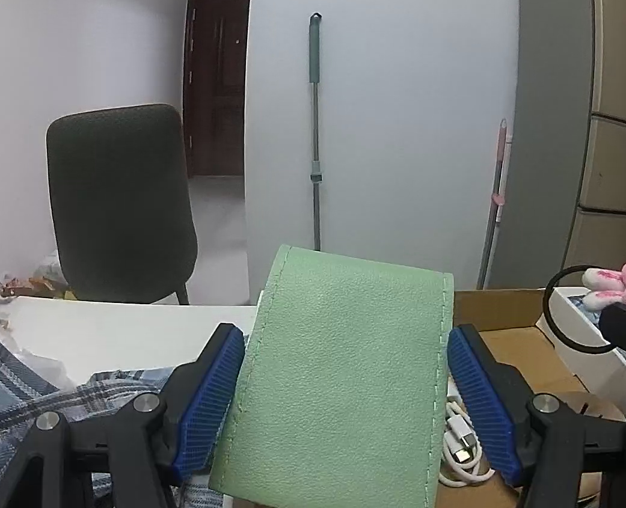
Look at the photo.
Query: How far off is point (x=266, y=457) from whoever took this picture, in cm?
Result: 9.8
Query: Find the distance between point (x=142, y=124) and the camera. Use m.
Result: 0.741
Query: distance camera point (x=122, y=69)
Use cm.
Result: 228.3
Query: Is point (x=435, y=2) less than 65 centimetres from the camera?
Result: no
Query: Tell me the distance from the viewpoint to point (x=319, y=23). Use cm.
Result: 103.7
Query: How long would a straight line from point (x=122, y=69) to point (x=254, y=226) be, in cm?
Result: 202.2
